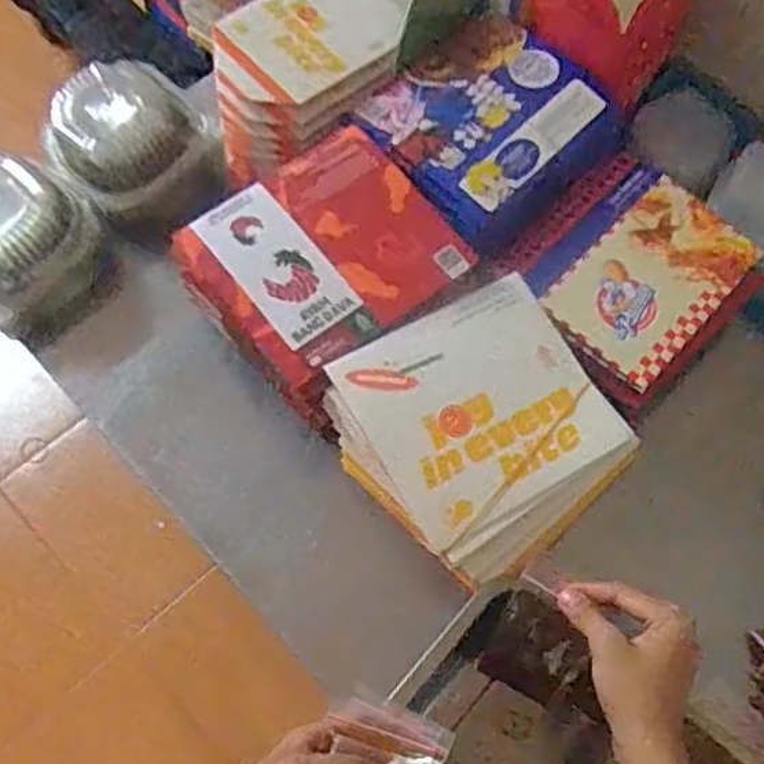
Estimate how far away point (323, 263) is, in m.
0.589
